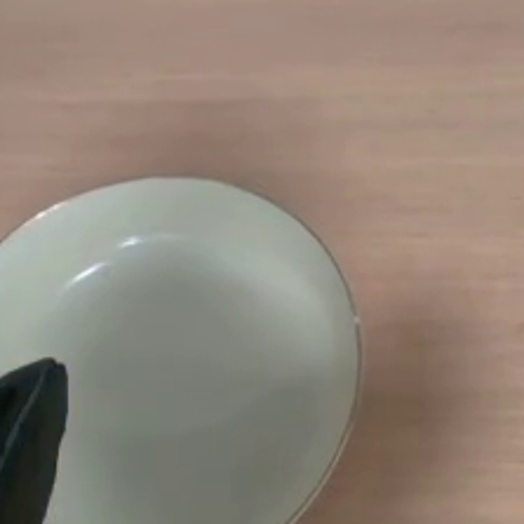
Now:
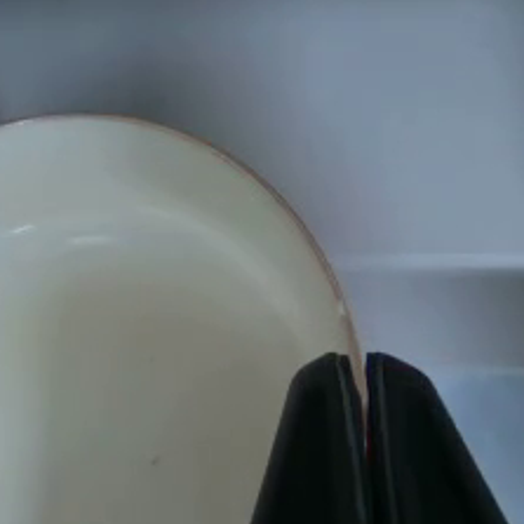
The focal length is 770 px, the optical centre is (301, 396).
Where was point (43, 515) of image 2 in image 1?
out of view
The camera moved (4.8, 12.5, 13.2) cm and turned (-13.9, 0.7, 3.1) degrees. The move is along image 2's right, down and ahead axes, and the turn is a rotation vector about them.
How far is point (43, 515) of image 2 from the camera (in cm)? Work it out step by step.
Same point in image 1: out of view, so can't triangulate
Depth by eye ~ 16.9 cm
